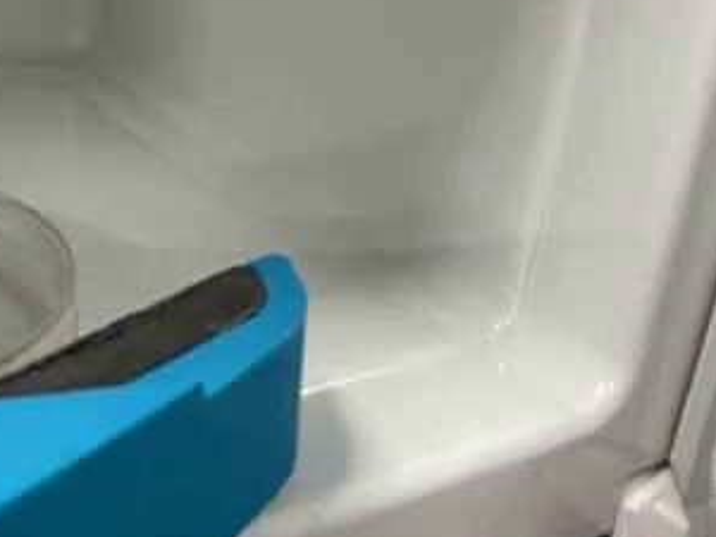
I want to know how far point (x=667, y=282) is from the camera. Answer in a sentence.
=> The depth at point (x=667, y=282) is 190 mm.
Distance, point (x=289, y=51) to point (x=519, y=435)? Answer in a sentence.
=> The straight-line distance between point (x=289, y=51) and point (x=519, y=435) is 115 mm.
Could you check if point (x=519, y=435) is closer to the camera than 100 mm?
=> no
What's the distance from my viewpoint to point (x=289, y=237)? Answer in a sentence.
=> The camera sees point (x=289, y=237) at a depth of 243 mm.
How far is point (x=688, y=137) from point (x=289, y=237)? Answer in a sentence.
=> Measured point to point, point (x=688, y=137) and point (x=289, y=237) are 95 mm apart.
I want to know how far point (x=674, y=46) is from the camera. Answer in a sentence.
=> The camera is separated from point (x=674, y=46) by 179 mm.
